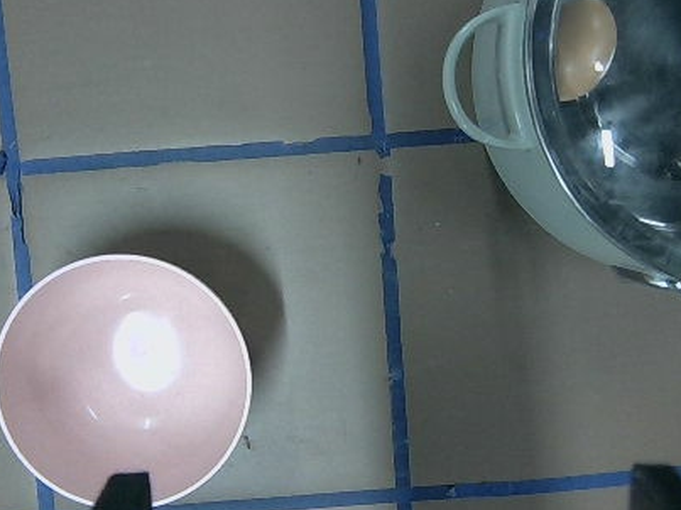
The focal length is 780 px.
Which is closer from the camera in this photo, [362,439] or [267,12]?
[267,12]

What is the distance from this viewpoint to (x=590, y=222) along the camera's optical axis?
0.39 metres

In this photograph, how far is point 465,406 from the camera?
53.3 centimetres

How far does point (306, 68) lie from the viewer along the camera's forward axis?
19.65 inches

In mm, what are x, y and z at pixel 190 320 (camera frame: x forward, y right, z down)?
(506, -97, 42)

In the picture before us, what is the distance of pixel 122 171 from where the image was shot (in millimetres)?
507

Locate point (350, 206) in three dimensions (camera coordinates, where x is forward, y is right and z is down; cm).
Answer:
(51.3, 0.7, -3.2)

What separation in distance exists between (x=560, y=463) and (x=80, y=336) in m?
0.33

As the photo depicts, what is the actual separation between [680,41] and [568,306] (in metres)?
0.18

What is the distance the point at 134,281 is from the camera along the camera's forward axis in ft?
1.64

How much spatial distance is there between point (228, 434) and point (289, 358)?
0.242 ft

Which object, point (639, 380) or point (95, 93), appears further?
point (639, 380)

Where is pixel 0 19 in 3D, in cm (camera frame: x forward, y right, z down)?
(49.0, -21.8, -15.1)

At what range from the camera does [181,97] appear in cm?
50.0

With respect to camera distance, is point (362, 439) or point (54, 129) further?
point (362, 439)

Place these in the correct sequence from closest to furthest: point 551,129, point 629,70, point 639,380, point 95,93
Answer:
point 551,129, point 629,70, point 95,93, point 639,380

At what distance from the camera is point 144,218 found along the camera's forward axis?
1.677 feet

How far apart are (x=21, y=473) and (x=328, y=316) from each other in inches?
9.19

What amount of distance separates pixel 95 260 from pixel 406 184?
0.658 ft

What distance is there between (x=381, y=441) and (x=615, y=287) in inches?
7.34

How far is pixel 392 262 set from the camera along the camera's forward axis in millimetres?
518

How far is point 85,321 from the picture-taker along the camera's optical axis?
1.670 feet

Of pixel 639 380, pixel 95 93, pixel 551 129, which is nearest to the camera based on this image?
pixel 551 129
